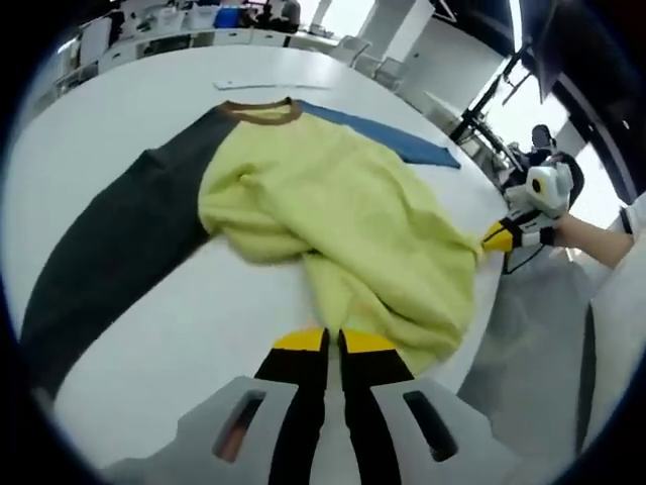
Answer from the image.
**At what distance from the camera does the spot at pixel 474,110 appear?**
26.6 inches

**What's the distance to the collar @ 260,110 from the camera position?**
10.8 inches

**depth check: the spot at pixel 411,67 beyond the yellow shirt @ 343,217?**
Yes

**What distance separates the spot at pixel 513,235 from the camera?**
9.0 inches

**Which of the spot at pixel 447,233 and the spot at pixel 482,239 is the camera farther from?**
The spot at pixel 482,239

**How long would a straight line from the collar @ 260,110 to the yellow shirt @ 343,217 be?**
8.9 inches

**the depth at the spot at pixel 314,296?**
6.3 inches

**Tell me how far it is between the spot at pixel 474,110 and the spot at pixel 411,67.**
174.7 inches

